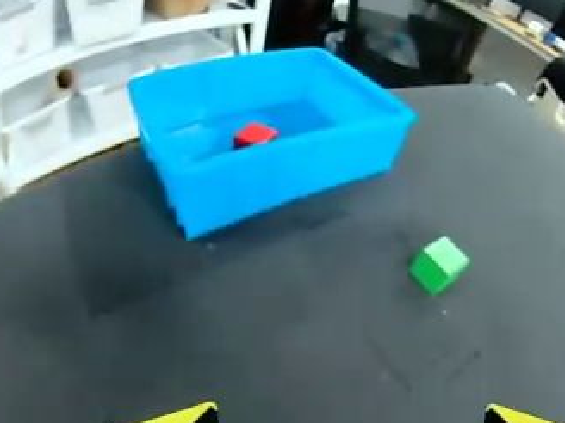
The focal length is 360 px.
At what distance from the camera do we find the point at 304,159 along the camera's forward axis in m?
0.287

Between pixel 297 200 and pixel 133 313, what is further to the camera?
pixel 297 200

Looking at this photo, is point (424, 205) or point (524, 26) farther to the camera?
point (524, 26)

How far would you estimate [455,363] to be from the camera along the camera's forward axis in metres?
0.221

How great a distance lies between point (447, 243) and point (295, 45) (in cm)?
161.4

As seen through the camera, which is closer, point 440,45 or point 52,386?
point 52,386

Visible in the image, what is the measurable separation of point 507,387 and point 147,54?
5.269ft

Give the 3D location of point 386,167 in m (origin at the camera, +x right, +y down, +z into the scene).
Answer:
(0.105, -0.047, 0.361)

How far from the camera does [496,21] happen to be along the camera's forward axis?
1953 mm

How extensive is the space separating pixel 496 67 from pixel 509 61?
12.2 cm

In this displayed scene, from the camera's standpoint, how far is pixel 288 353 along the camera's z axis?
0.727ft

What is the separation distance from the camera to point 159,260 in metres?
0.264

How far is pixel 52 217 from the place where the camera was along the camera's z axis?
28.5 cm

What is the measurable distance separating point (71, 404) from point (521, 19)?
3.408 m

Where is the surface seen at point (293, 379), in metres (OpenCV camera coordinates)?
(0.005, 0.103, 0.209)

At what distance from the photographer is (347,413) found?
194mm

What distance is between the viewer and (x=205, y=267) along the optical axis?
0.864 feet

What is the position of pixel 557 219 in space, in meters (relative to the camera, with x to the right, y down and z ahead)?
(0.343, -0.005, 0.366)

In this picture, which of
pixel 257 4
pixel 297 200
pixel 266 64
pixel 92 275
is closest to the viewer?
pixel 92 275

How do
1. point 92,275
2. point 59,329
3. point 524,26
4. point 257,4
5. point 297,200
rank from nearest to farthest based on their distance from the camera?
point 59,329 < point 92,275 < point 297,200 < point 257,4 < point 524,26

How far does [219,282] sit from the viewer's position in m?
0.254

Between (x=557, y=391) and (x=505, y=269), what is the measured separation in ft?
0.419

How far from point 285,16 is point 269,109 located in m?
1.328
